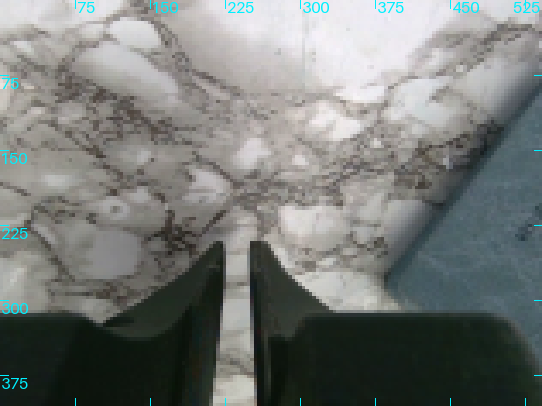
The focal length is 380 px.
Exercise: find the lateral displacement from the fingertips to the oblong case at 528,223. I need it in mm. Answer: right 121 mm
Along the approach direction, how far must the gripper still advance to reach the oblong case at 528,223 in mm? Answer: 10 mm
